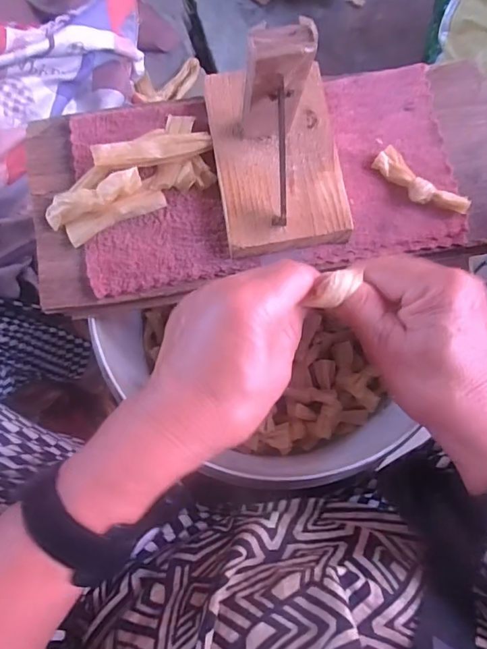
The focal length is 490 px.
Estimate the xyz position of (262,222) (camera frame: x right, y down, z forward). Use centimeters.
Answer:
(1.3, -7.4, 34.9)

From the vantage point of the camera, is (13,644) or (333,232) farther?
(333,232)

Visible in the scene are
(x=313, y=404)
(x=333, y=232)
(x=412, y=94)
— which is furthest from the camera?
(x=313, y=404)

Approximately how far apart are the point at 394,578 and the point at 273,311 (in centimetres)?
16.6

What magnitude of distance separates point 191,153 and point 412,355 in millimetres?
226

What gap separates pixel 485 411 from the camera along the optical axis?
0.774 ft

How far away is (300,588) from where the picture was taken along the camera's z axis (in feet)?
0.839

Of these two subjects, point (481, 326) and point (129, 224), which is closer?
point (481, 326)

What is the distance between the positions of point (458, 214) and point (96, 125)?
0.944 feet

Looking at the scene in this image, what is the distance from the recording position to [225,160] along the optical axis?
1.178 ft

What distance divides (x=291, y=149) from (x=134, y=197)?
0.121m

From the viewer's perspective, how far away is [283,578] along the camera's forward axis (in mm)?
262

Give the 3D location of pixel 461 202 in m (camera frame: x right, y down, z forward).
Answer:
(0.162, -0.091, 0.361)

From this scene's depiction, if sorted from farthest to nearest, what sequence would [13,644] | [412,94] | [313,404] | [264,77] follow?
[313,404] → [412,94] → [264,77] → [13,644]

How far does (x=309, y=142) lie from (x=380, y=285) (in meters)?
0.147

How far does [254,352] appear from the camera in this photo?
0.238 meters

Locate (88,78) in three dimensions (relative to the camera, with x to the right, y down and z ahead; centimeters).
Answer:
(-18.4, -29.2, 57.6)

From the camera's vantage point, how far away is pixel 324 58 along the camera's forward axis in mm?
758

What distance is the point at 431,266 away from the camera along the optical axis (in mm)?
250

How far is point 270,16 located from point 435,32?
26.9cm

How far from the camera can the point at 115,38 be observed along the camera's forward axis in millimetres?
567

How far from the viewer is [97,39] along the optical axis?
1.804ft
